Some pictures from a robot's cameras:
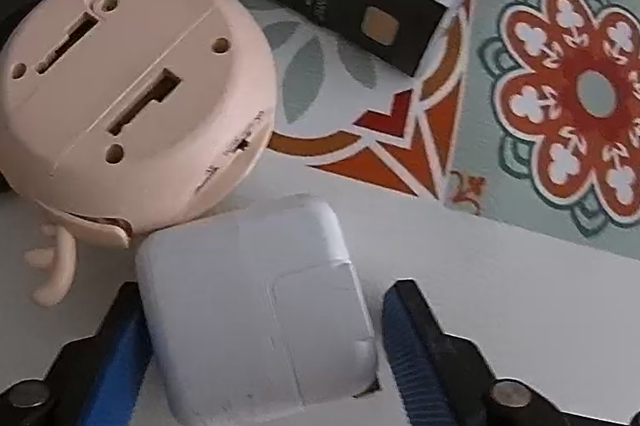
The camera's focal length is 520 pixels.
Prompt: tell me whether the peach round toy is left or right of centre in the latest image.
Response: Left

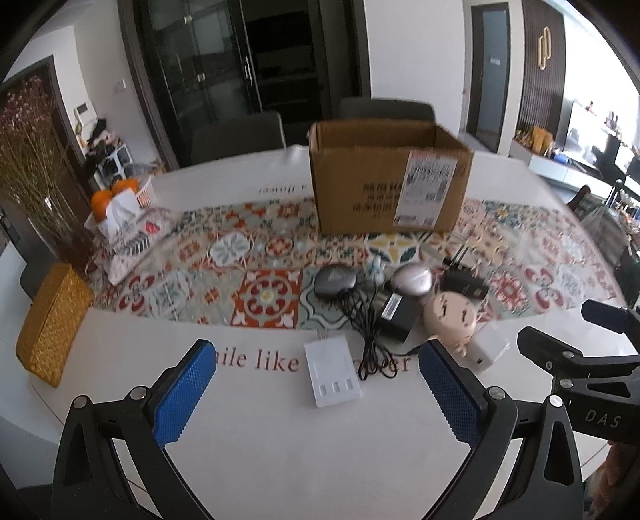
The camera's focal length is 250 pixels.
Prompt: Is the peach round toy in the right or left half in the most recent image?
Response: Right

